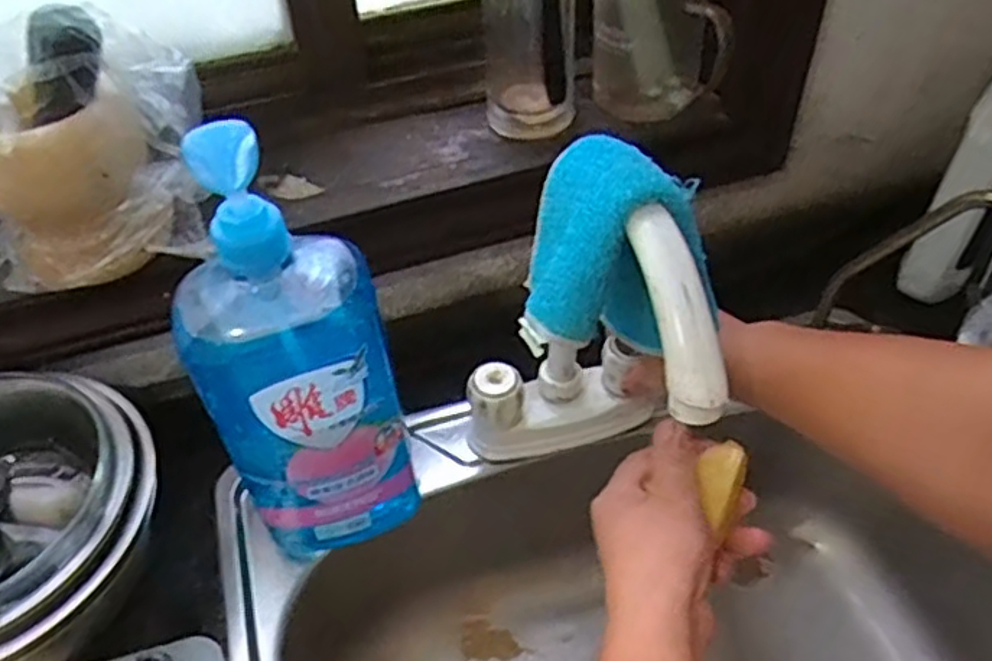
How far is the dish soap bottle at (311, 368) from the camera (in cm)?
46.9
